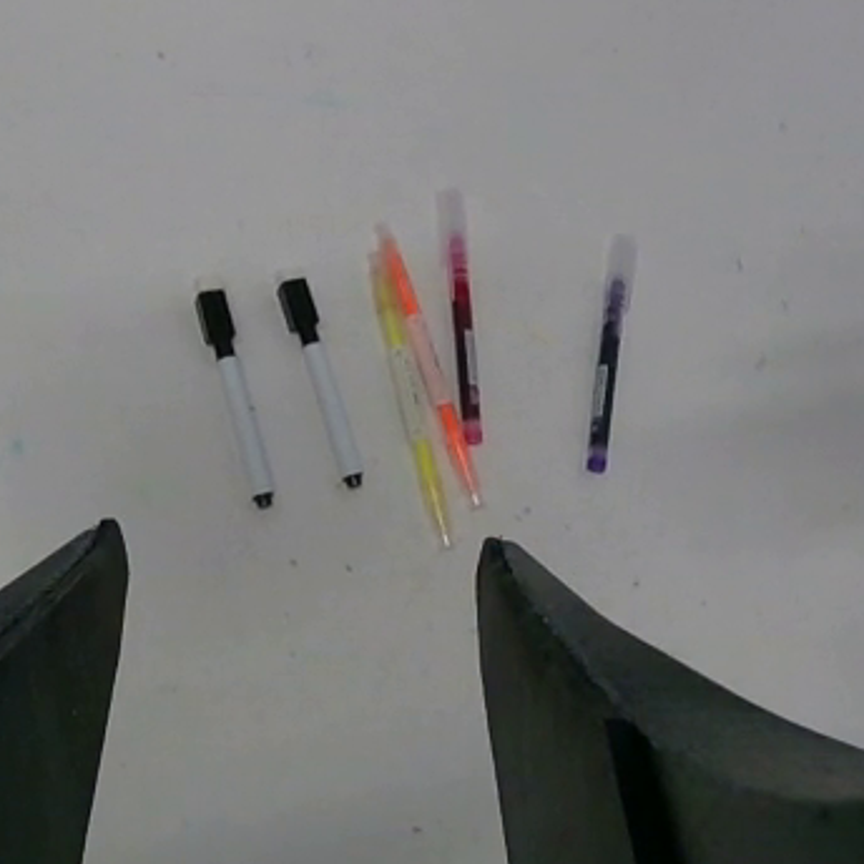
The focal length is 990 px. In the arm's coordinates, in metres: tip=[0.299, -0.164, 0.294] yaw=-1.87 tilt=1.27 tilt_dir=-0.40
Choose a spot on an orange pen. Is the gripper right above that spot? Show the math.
Orange pen: pixel (423, 345)
Spot straight below the gripper: (112, 722)
Offset right in the picture ≈ 0.132 m
Offset up in the picture ≈ 0.187 m
Picture right, in the arm's axes = (cos(yaw), sin(yaw)) = (cos(-1.87), sin(-1.87)) = (-0.295, -0.956)
Picture up, in the arm's axes = (-sin(yaw), cos(yaw)) = (0.956, -0.295)
Move = offset right * picture right + offset up * picture up = 0.132 * (-0.295, -0.956) + 0.187 * (0.956, -0.295) = (0.140, -0.181) m
Target = tip + move = (0.299, -0.164) + (0.140, -0.181) = (0.439, -0.345) m
Distance to move = sqrt(0.140^2 + (-0.181)^2) = 0.229 m
Lined up (within 0.02 m)? 0.229 >= 0.02, so no
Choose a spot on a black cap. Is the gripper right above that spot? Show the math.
Black cap: pixel (300, 307)
Spot straight below the gripper: (112, 722)
Offset right in the picture ≈ 0.067 m
Offset up in the picture ≈ 0.194 m
Picture right, in the arm's axes = (cos(yaw), sin(yaw)) = (cos(-1.87), sin(-1.87)) = (-0.295, -0.956)
Picture up, in the arm's axes = (-sin(yaw), cos(yaw)) = (0.956, -0.295)
Move = offset right * picture right + offset up * picture up = 0.067 * (-0.295, -0.956) + 0.194 * (0.956, -0.295) = (0.166, -0.121) m
Target = tip + move = (0.299, -0.164) + (0.166, -0.121) = (0.465, -0.285) m
Distance to move = sqrt(0.166^2 + (-0.121)^2) = 0.205 m
Lined up (within 0.02 m)? 0.205 >= 0.02, so no
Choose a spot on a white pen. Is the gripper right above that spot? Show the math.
White pen: pixel (214, 315)
Spot straight below the gripper: (112, 722)
Offset right in the picture ≈ 0.027 m
Offset up in the picture ≈ 0.184 m
Picture right, in the arm's axes = (cos(yaw), sin(yaw)) = (cos(-1.87), sin(-1.87)) = (-0.295, -0.956)
Picture up, in the arm's axes = (-sin(yaw), cos(yaw)) = (0.956, -0.295)
Move = offset right * picture right + offset up * picture up = 0.027 * (-0.295, -0.956) + 0.184 * (0.956, -0.295) = (0.168, -0.080) m
Target = tip + move = (0.299, -0.164) + (0.168, -0.080) = (0.467, -0.244) m
Distance to move = sqrt(0.168^2 + (-0.080)^2) = 0.186 m
Lined up (within 0.02 m)? 0.186 >= 0.02, so no
